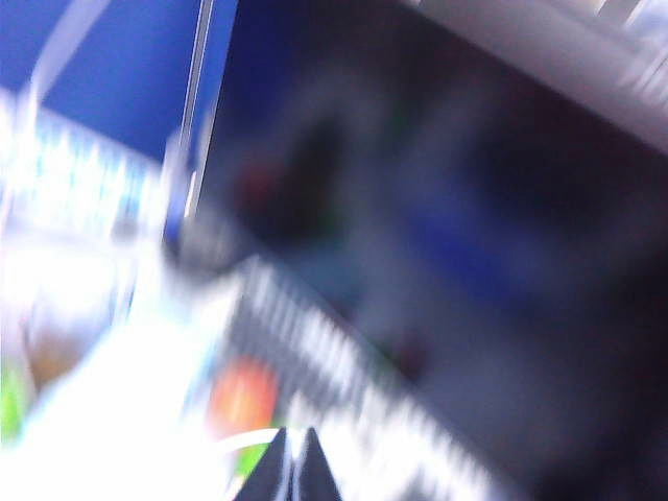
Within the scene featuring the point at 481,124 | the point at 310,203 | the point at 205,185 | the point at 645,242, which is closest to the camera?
the point at 645,242

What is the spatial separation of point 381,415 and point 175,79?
23.12 inches

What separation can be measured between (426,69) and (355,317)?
0.257 metres

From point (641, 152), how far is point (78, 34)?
615 mm

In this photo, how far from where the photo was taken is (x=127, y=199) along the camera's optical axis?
0.677m

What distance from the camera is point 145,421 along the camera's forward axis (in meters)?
0.508

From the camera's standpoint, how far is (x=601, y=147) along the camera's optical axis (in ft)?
0.918

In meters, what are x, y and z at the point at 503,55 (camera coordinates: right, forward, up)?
(0.100, 0.292, 0.118)

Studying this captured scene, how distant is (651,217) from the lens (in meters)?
0.280

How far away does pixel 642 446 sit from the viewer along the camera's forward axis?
350 mm

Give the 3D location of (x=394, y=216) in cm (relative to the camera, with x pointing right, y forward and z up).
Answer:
(4.5, 39.9, 2.7)

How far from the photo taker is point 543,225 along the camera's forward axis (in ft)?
1.059

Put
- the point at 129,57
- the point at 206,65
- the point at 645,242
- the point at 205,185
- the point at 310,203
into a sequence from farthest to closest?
1. the point at 206,65
2. the point at 129,57
3. the point at 205,185
4. the point at 310,203
5. the point at 645,242

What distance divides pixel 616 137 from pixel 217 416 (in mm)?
473

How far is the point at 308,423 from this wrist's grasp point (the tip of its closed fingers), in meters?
0.509

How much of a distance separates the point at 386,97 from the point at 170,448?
1.464 feet

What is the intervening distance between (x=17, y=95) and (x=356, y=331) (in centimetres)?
49.5

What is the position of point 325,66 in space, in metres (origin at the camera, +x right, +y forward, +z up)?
(-0.012, 0.378, 0.145)

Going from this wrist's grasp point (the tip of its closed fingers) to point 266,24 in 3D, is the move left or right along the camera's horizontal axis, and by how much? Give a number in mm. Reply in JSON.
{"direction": "left", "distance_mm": 53}

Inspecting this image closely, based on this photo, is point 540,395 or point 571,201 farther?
point 540,395

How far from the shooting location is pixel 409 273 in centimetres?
41.6

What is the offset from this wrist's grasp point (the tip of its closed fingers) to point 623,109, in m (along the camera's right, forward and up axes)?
(0.166, 0.169, 0.115)

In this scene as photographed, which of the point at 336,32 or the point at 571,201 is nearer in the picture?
the point at 571,201

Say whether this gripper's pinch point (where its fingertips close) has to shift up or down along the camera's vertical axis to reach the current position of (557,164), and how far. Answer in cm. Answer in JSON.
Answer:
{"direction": "up", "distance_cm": 9.0}

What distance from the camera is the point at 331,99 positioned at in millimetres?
388

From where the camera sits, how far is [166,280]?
690 mm

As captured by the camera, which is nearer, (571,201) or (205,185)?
(571,201)
